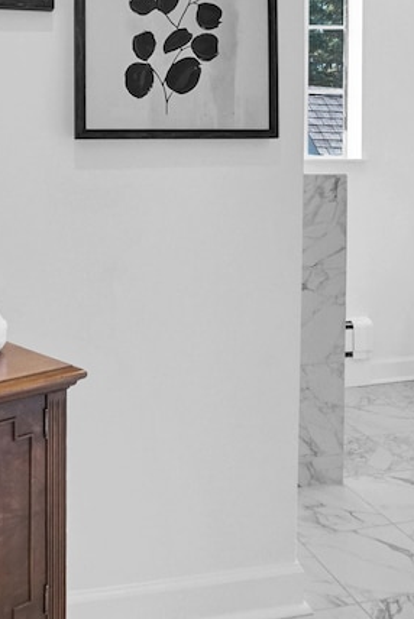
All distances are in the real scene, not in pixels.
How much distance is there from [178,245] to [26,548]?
0.77m

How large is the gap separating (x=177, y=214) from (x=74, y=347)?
39 centimetres

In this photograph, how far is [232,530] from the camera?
7.18ft

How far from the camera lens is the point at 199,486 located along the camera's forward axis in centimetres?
215

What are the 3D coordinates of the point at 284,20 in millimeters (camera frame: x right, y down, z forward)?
(187, -694, 2002)

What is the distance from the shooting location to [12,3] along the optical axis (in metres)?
1.81

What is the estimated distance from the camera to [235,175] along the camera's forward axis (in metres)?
2.05

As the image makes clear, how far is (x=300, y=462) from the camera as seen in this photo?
3.09m

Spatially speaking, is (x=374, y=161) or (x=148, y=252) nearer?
(x=148, y=252)

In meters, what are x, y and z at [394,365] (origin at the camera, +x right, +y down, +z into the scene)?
(0.96, 0.27, 4.48)

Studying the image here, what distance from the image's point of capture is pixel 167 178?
200cm

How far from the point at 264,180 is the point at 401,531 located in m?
1.26

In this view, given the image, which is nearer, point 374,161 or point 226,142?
point 226,142

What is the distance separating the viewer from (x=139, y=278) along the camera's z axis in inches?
79.9

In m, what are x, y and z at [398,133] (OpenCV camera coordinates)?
(0.98, -0.90, 4.32)

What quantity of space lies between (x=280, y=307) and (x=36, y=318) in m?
0.59

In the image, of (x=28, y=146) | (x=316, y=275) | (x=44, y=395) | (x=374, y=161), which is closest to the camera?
(x=44, y=395)

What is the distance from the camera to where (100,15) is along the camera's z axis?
188 centimetres

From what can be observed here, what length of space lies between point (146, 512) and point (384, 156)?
2735mm

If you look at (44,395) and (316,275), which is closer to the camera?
(44,395)

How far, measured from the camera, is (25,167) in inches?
74.8

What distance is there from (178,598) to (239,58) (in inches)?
51.0

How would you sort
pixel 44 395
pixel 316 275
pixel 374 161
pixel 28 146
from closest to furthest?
pixel 44 395, pixel 28 146, pixel 316 275, pixel 374 161
